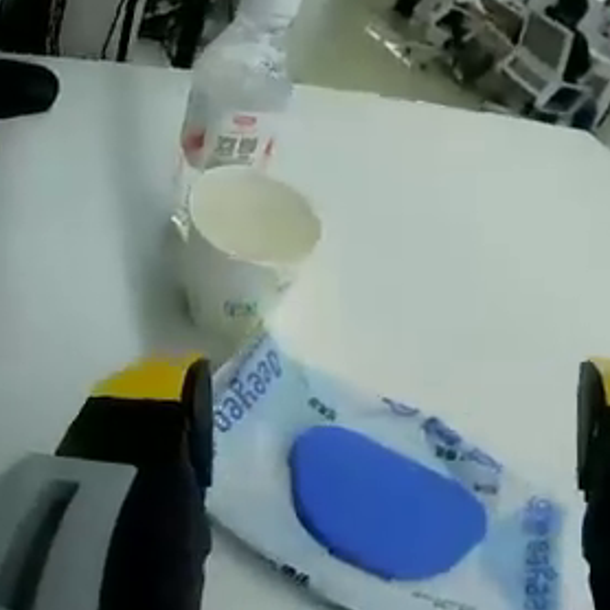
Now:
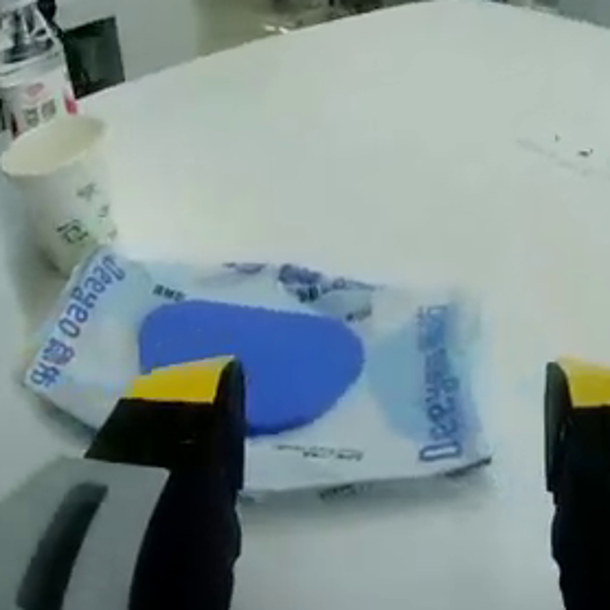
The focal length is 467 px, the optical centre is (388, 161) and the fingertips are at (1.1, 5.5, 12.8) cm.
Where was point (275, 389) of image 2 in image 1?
[408, 537]
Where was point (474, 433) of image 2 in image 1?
out of view
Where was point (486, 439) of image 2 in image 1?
out of view
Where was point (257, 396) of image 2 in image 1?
[391, 539]
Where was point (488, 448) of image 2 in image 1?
out of view
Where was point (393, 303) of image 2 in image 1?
[514, 489]
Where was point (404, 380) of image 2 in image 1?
[511, 557]
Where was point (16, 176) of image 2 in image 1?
[205, 239]
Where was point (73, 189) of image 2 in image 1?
[269, 281]
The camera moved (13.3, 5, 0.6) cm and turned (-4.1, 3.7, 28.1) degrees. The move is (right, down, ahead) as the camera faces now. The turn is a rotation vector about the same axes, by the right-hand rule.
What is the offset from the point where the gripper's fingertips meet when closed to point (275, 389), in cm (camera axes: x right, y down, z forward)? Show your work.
Same point in image 1: (408, 537)
Lens distortion: too large to triangulate
Depth ≈ 17.4 cm
Right of the camera ≈ -4.7 cm
Down from the camera ≈ 9.5 cm
From the fingertips = (right, down, depth) - fingertips = (-4.7, 9.5, 17.4) - (1.1, 5.5, 12.8) = (-5.8, 4.0, 4.6) cm
Would the fingertips close on that exact spot? no
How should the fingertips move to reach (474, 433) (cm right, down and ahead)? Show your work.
Same point in image 1: out of view, so can't triangulate
Depth ≈ 15.0 cm
Right of the camera ≈ 3.2 cm
Down from the camera ≈ 10.1 cm
From the fingertips = (right, down, depth) - fingertips = (3.2, 10.1, 15.0) - (1.1, 5.5, 12.8) = (2.1, 4.6, 2.2) cm
Would the fingertips close on that exact spot? no
